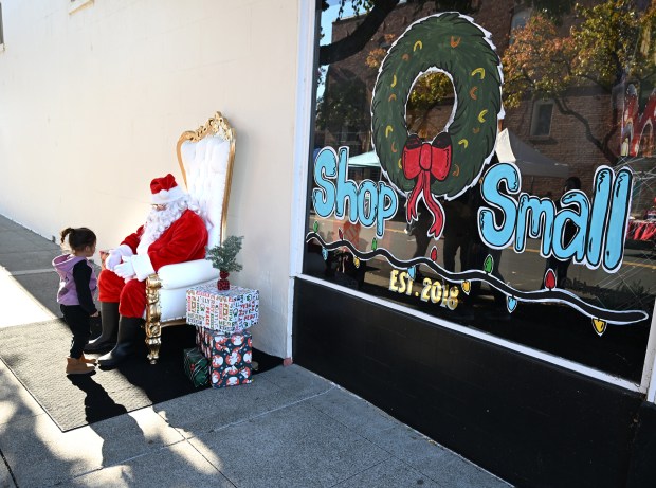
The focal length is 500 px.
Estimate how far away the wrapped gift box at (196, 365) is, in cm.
338.8
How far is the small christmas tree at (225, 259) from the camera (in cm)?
354.3
